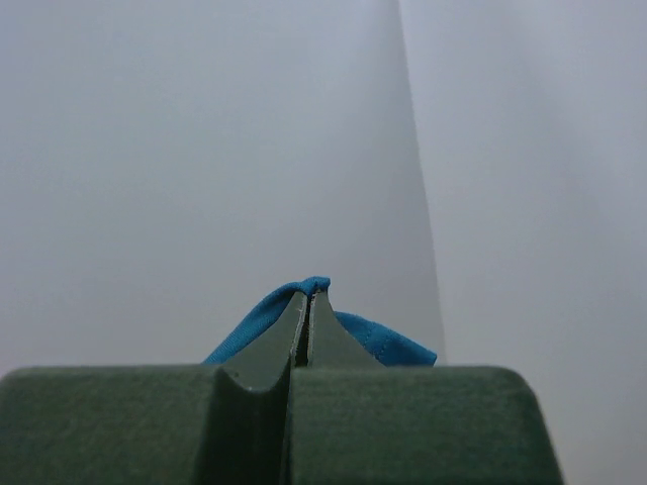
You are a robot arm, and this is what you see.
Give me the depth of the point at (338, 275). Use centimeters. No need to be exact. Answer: 77
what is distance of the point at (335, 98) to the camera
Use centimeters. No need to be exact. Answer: 67
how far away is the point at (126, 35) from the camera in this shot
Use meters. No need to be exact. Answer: 0.57
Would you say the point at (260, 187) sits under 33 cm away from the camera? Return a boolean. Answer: False
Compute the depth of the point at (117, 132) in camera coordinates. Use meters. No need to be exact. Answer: 0.63
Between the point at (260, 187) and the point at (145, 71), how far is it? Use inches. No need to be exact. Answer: 10
